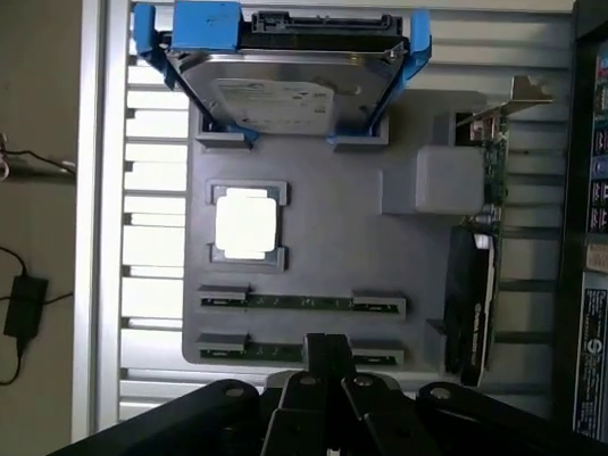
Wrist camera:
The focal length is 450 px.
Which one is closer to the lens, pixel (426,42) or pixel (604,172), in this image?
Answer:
Pixel (426,42).
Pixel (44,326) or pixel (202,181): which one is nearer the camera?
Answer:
Pixel (202,181).
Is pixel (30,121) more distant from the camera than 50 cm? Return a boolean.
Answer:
True
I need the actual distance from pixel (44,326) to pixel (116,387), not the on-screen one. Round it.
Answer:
103 cm.
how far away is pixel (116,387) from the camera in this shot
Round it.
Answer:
34 cm.
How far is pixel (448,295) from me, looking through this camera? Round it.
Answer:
30 cm.
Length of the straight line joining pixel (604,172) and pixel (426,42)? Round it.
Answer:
21 cm.
